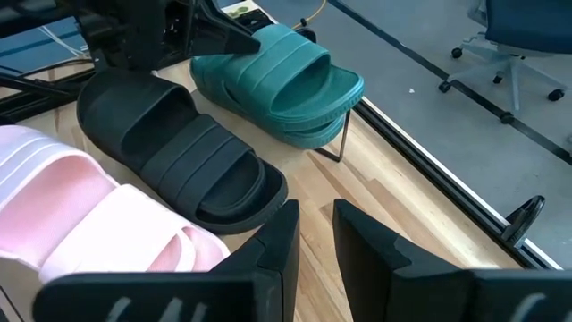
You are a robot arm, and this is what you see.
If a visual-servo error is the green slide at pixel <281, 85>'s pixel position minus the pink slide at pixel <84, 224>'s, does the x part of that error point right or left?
right
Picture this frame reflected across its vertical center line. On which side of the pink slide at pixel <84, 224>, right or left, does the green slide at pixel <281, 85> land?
left
